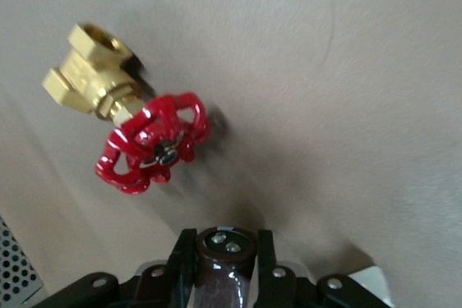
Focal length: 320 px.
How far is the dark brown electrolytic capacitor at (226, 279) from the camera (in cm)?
13.9
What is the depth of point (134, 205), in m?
0.173
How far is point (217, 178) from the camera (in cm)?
16.1
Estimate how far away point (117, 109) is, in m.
0.135
